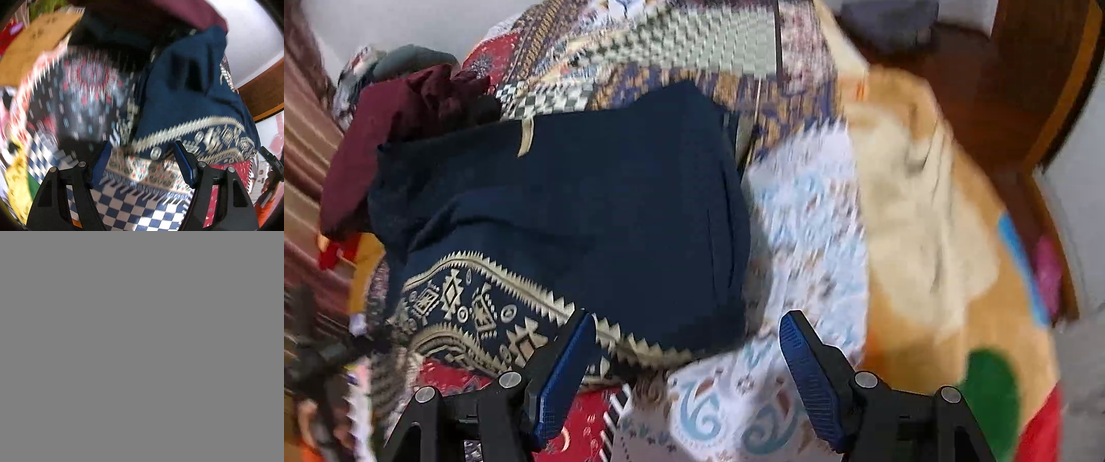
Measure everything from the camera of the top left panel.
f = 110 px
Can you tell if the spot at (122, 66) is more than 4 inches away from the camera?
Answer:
Yes
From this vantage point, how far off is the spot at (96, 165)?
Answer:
2.8 inches
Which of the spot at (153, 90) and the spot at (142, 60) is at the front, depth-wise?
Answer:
The spot at (153, 90)
